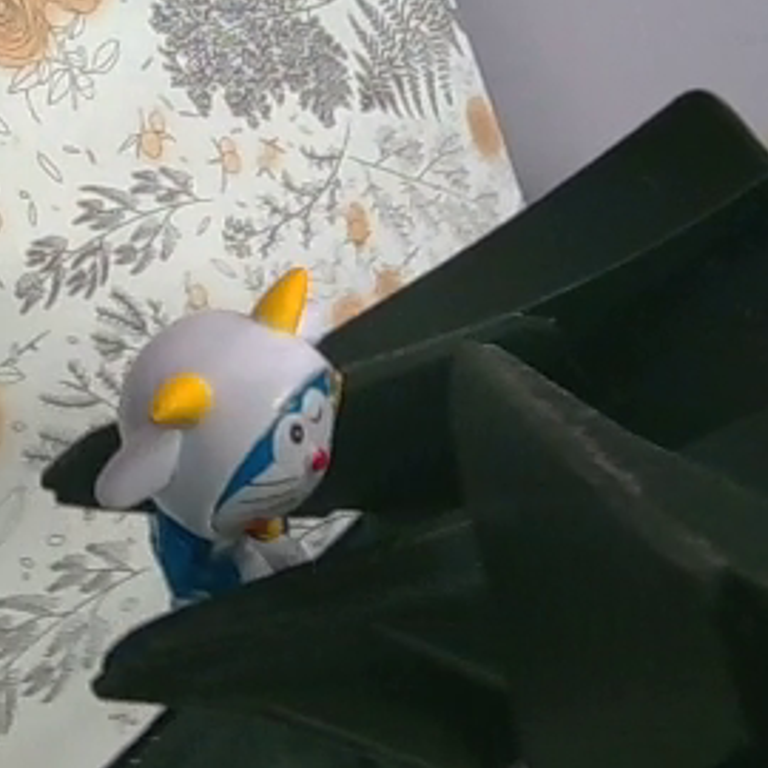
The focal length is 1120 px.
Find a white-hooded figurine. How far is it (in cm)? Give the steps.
Location: (228, 396)
Edge pixels: (98, 490), (336, 402)
Apparent size = sqrt((336 - 98)^2 + (490 - 402)^2) = 254 px
Actual size ≈ 3.1 cm
Depth = focal length * actual size / apparent size = 1120 * 3.1 / 254 = 13.7 cm
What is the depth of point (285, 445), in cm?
13.5
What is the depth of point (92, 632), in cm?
34.4
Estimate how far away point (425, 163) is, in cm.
59.5
